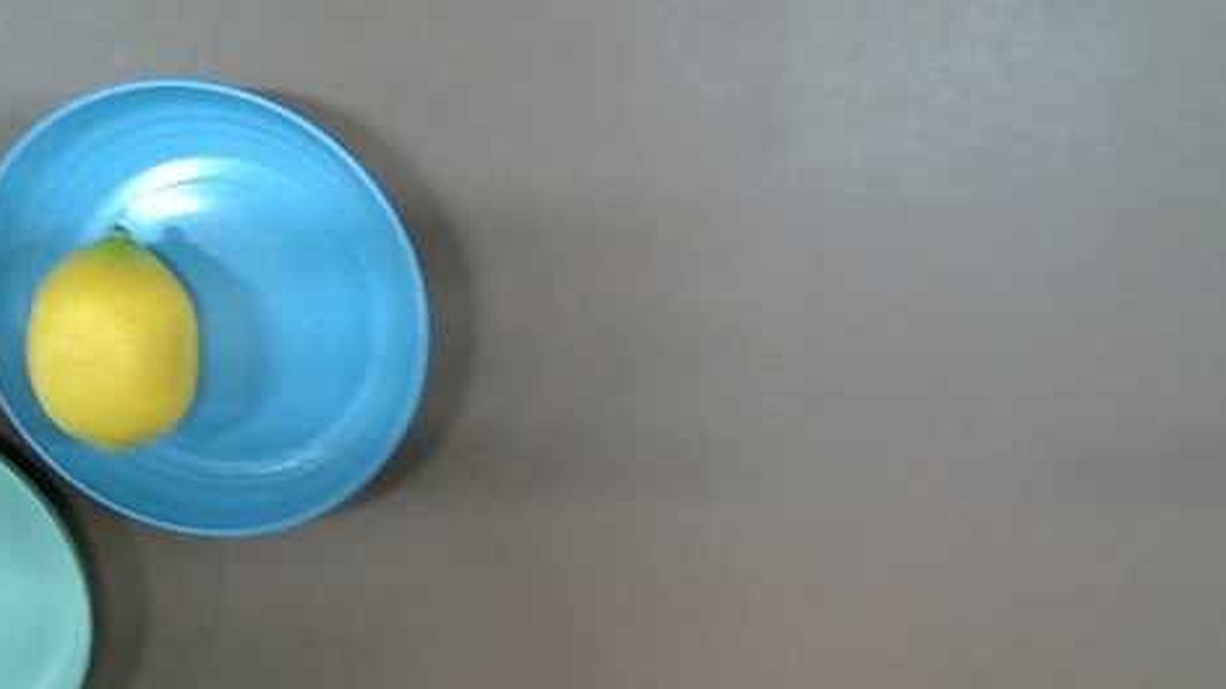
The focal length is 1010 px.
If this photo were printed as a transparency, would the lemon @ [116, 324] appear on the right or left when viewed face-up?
left

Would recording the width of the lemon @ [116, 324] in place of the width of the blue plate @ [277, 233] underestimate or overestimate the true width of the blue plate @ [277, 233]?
underestimate

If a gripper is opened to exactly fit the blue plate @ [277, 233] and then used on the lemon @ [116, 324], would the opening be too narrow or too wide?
too wide

